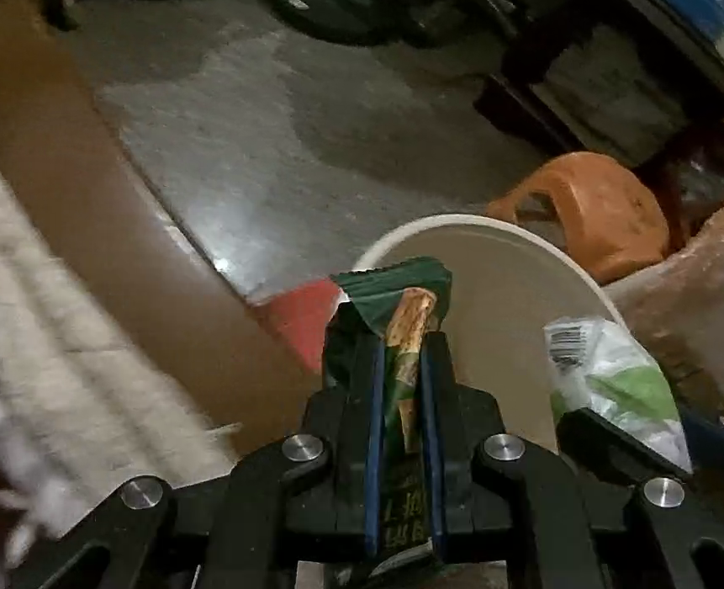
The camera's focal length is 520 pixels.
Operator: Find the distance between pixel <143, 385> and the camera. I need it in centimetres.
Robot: It's roughly 17 centimetres from the lens.
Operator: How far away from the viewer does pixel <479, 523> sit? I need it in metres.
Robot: 0.07 metres or so.
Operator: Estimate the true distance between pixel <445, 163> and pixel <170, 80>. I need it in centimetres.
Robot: Approximately 54 centimetres.
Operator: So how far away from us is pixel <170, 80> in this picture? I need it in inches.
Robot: I'd estimate 33 inches.
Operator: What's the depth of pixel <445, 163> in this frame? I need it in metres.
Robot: It's about 0.95 metres away.
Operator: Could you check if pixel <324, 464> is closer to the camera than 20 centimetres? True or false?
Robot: True
